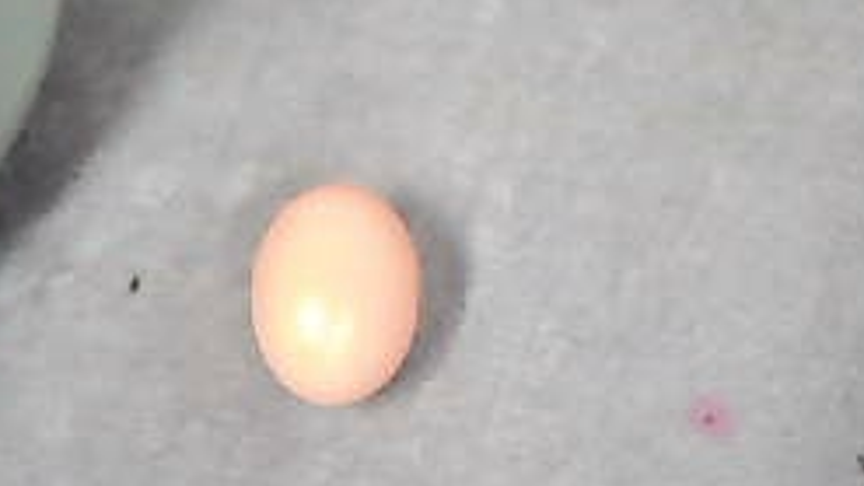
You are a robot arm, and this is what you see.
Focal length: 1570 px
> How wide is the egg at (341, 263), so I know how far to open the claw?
Approx. 4.2 cm.
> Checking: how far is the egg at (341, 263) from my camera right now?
Approx. 38.5 cm.
